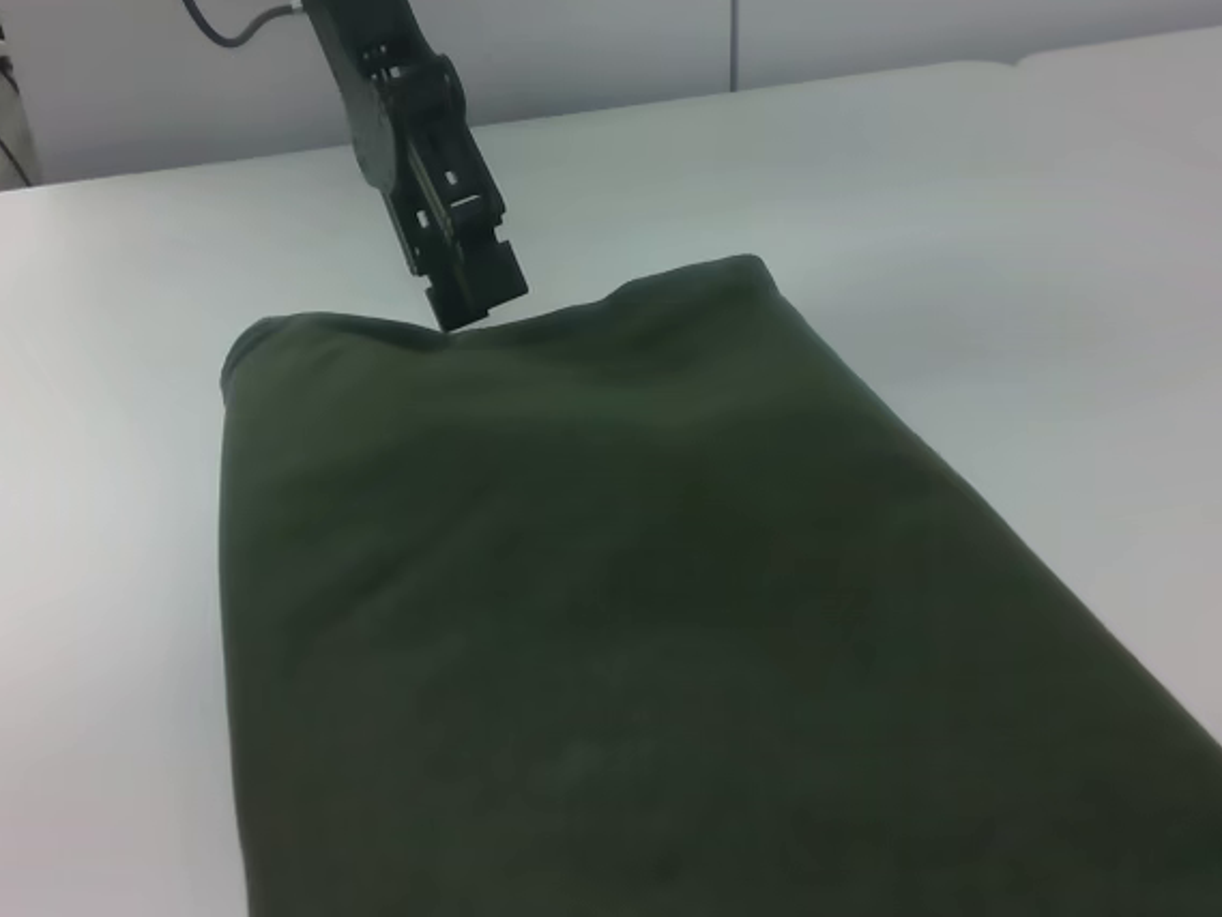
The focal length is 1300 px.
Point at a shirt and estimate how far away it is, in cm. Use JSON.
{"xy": [565, 615], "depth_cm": 34.5}
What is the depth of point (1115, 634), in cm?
33.0
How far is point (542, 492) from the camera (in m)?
0.39
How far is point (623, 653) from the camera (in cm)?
33.1
